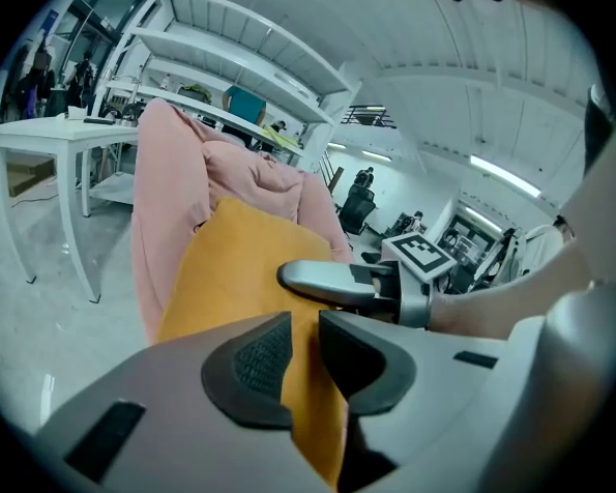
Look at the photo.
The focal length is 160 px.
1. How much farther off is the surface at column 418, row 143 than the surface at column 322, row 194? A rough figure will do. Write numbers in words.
two hundred seven centimetres
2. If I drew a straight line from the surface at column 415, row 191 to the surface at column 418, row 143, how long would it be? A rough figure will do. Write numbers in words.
one hundred thirty-six centimetres
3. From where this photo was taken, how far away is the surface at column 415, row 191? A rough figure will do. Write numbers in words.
three hundred sixty-eight centimetres
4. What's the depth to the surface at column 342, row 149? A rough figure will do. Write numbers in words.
five hundred seven centimetres
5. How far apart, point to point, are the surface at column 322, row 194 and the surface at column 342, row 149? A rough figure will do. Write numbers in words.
five hundred seventy-one centimetres
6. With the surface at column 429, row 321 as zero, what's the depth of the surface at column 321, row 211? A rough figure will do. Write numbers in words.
forty-eight centimetres
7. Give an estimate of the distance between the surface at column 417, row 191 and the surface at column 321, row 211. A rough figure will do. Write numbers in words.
four hundred forty-eight centimetres
